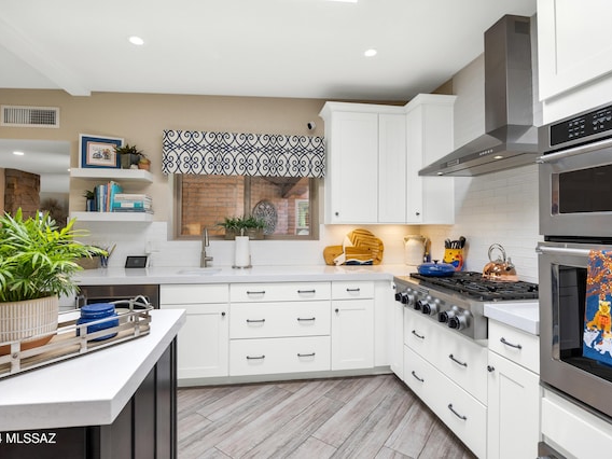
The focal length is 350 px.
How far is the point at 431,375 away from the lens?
90.4 inches

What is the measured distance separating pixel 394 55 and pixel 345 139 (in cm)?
82

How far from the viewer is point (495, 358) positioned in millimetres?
1686

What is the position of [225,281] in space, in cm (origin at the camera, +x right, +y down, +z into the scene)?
(-64, 42, 276)

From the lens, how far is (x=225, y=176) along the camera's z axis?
3597 millimetres

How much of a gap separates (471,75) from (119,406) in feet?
10.6

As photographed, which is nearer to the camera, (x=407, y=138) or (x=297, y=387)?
(x=297, y=387)

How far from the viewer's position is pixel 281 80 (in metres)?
3.17

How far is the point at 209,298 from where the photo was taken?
2755mm

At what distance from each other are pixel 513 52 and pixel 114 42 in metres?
2.74

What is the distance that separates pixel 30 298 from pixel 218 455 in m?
1.52

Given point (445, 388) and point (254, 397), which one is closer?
point (445, 388)

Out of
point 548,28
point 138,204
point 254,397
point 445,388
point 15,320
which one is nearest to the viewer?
point 15,320

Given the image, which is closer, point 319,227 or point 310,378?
point 310,378

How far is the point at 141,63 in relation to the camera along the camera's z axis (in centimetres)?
286

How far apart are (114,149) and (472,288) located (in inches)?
129

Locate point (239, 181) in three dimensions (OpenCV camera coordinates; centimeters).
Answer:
(-69, -50, 363)

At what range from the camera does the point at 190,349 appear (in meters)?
2.74

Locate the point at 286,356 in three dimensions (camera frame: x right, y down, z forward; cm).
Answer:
(-16, 104, 284)

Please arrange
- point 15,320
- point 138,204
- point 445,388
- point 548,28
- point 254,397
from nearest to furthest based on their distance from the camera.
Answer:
point 15,320, point 548,28, point 445,388, point 254,397, point 138,204

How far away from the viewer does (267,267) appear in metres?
3.38

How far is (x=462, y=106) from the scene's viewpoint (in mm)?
3044

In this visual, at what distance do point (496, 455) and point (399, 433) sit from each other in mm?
634
